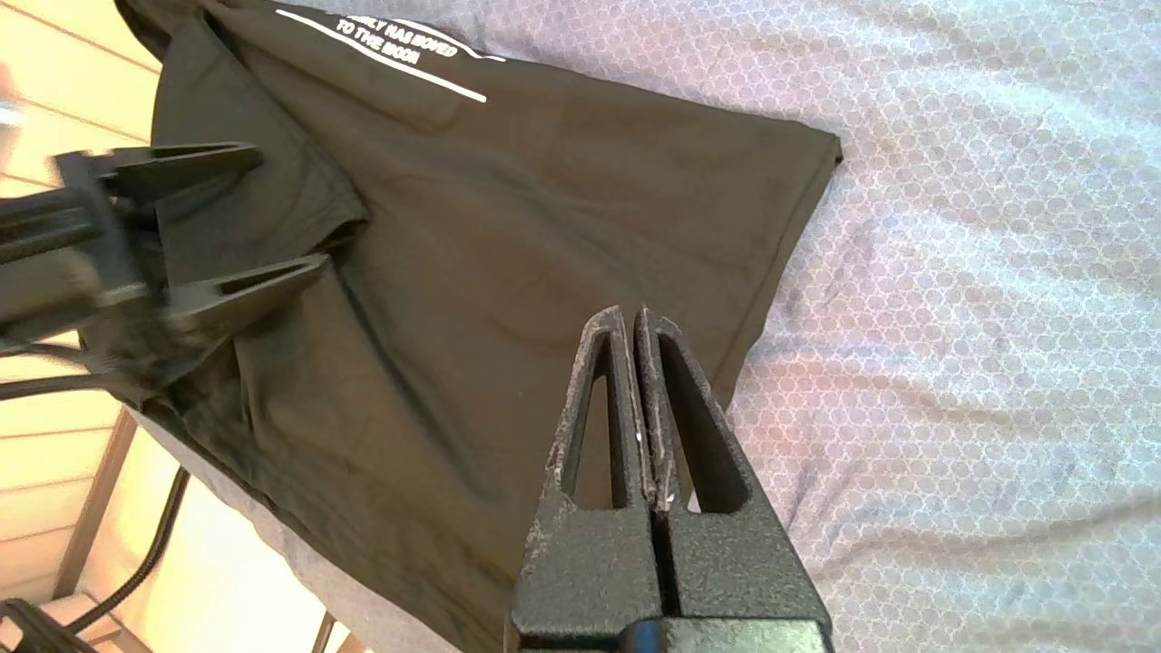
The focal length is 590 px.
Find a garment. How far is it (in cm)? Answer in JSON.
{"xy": [521, 193], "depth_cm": 31.9}
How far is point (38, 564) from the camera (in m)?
1.288
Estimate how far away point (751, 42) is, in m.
0.282
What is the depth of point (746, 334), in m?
0.269
